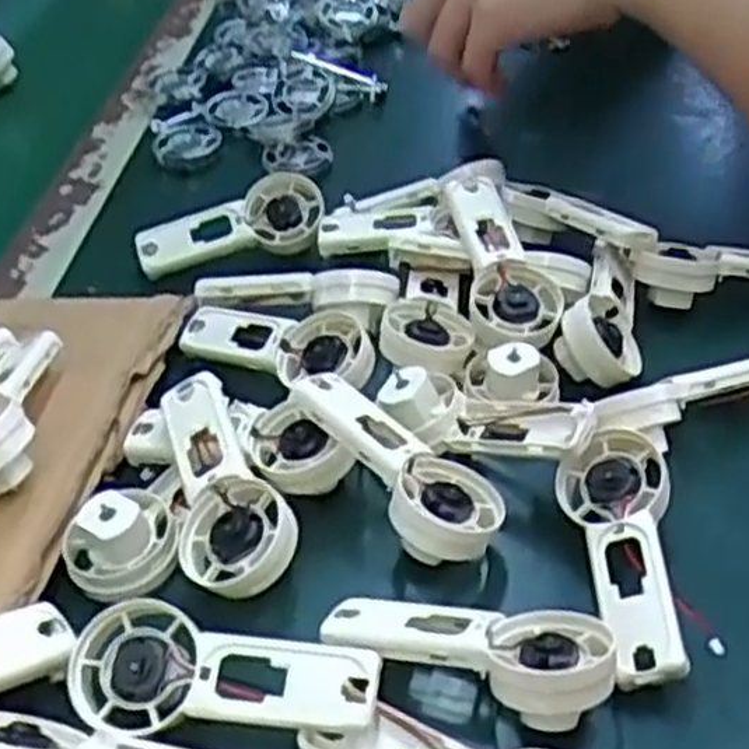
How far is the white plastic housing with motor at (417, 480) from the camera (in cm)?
37.1
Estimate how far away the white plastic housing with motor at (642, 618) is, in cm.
35.3
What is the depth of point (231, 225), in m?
0.489
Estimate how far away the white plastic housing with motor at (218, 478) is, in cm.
37.2
